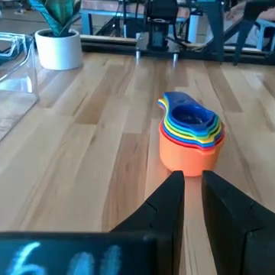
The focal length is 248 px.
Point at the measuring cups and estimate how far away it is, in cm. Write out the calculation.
Position in the image: (191, 141)
Opposite edges: (160, 135), (224, 133)
Size in pixels = √((224 - 160)² + (135 - 133)²) = 64 px
Real size ≈ 7.9 cm
Depth = focal length × real size / size in pixels = 248 × 7.9 / 64 = 30.6 cm
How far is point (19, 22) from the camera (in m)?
3.980
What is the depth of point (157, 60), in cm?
69.8
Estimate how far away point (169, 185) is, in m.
0.087
